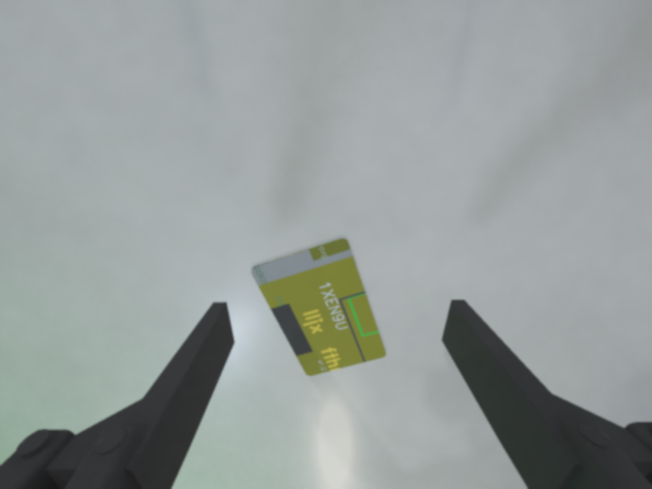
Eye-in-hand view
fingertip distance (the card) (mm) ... 43
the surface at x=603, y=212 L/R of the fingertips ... right
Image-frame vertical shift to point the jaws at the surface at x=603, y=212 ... up
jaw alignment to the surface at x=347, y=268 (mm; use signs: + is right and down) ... +7, -4
